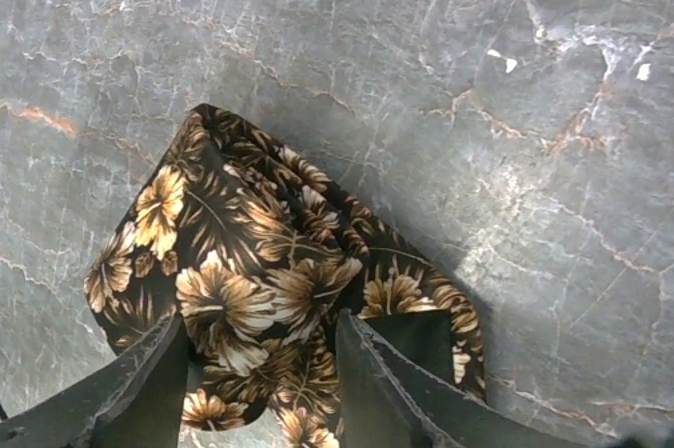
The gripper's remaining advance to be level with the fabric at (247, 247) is 11 mm.
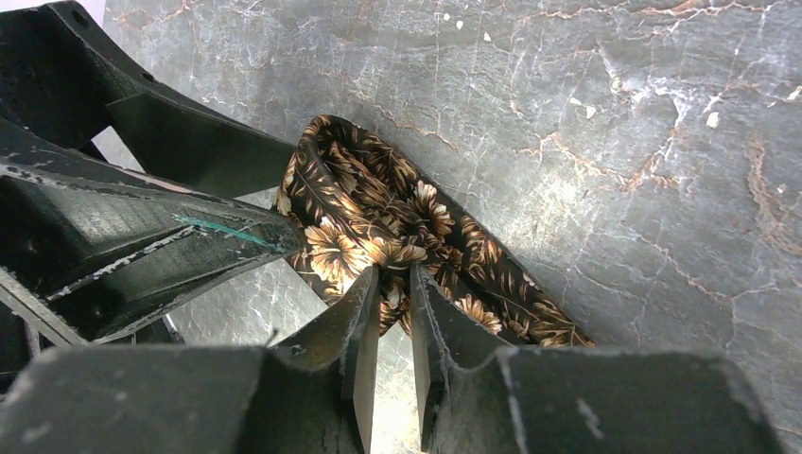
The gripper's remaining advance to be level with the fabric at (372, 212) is 14 mm.
